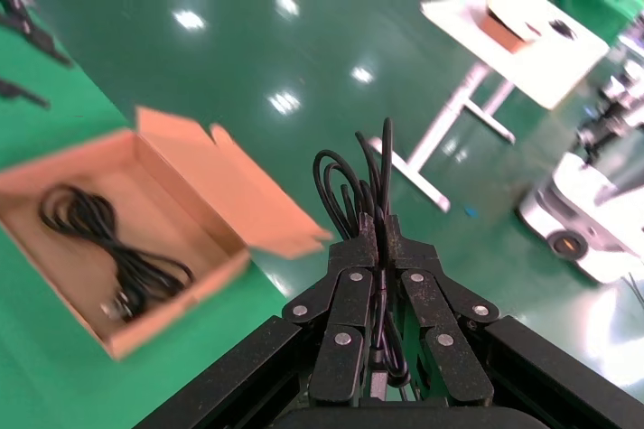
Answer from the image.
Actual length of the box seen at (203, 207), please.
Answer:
36.4 cm
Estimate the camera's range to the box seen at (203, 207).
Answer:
51.8 cm
